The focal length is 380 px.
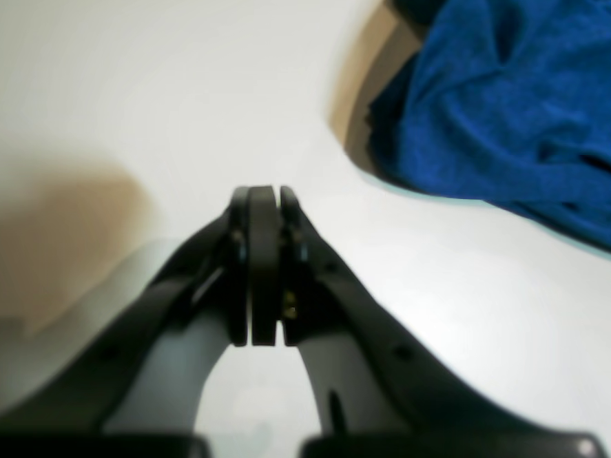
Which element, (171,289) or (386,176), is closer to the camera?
(171,289)

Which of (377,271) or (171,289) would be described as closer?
(171,289)

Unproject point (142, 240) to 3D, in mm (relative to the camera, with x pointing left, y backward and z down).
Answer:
(74, -161, 5)

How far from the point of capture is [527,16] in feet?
0.627

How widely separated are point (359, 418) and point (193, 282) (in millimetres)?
42

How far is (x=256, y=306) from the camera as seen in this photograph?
97 mm

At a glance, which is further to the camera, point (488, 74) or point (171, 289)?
point (488, 74)

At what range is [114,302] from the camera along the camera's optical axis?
156 millimetres

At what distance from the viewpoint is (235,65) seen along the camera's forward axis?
180 millimetres

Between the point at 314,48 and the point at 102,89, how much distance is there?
10.4 centimetres

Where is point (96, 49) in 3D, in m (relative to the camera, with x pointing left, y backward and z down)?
(0.099, -0.166, -0.085)

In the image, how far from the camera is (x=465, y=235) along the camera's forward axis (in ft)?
0.637

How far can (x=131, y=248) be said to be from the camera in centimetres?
16.0

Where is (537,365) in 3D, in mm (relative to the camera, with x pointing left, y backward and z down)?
(-111, -194, 66)

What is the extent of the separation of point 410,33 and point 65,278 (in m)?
0.206

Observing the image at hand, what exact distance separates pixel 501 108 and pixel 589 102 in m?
0.064

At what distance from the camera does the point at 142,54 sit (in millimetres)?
171

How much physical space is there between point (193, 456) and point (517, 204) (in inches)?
7.95

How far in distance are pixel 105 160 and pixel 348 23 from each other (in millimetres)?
138

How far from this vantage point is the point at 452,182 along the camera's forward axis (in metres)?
0.182

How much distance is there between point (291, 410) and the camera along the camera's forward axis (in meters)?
0.167
